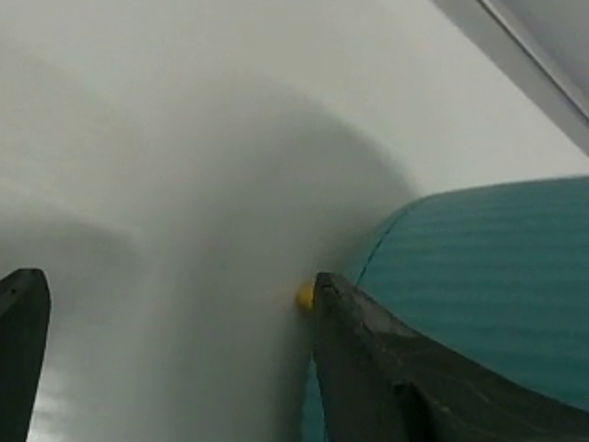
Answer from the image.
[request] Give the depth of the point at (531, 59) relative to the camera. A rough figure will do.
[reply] Roughly 0.41 meters.
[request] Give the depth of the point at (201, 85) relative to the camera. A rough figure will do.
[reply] Roughly 0.19 meters.
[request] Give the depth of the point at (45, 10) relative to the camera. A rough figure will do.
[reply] Roughly 0.15 meters.
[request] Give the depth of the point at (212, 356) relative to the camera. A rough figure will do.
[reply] Roughly 0.19 meters.
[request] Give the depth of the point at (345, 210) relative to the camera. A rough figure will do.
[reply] Roughly 0.24 meters.
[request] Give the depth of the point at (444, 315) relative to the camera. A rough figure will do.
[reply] Roughly 0.18 meters.
